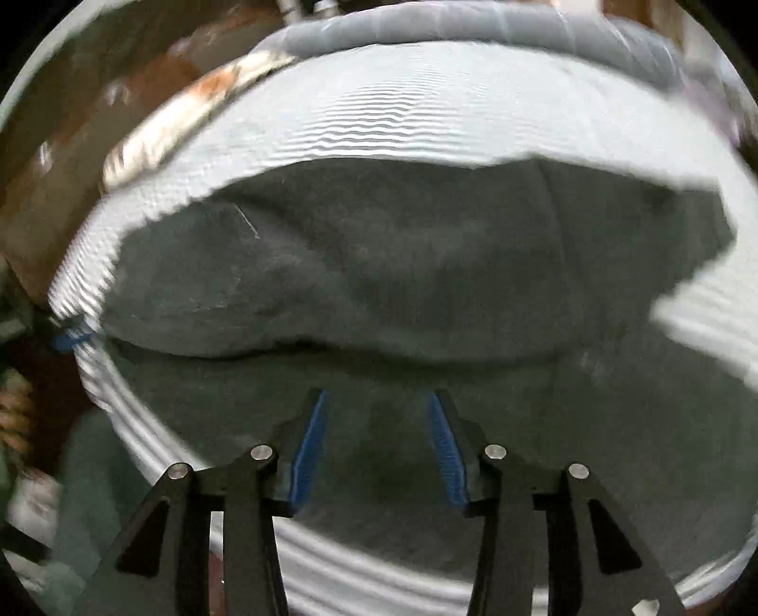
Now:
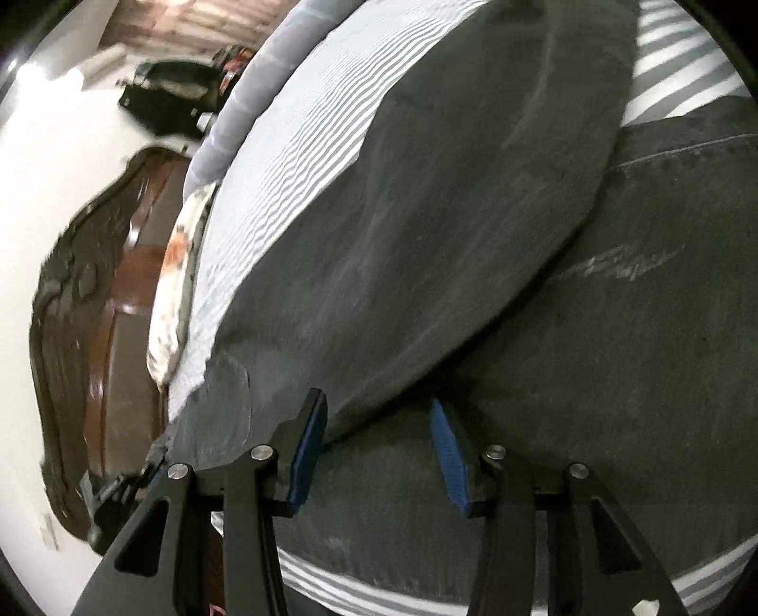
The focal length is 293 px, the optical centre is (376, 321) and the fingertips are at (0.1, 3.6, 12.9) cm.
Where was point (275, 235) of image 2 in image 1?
[350, 151]
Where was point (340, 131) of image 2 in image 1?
[466, 132]
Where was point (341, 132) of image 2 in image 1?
[467, 133]
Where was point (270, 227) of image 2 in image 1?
[346, 140]
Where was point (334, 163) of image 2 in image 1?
[449, 150]
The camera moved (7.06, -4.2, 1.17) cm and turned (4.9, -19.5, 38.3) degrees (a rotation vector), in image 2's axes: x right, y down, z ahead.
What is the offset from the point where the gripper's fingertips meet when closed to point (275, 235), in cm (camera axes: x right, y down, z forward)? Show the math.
Same point in image 1: (350, 151)
Lens distortion: too large to triangulate
Depth ≈ 28.3 cm
Right of the camera ≈ -10.5 cm
Down from the camera ≈ -8.9 cm
Offset = (right, down, depth) - fingertips = (-10.5, -8.9, 28.3) - (0.1, 3.6, 12.9) = (-10.6, -12.5, 15.4) cm
If I closed now, would that point be between the fingertips? no
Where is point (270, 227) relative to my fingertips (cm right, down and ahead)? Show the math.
Same point in image 1: (346, 140)
Lens distortion: too large to triangulate
Depth ≈ 30.1 cm
Right of the camera ≈ -11.9 cm
Down from the camera ≈ -10.5 cm
Offset = (right, down, depth) - fingertips = (-11.9, -10.5, 30.1) - (0.1, 3.6, 12.9) = (-12.0, -14.1, 17.2) cm
If I closed now, would that point be between the fingertips? no
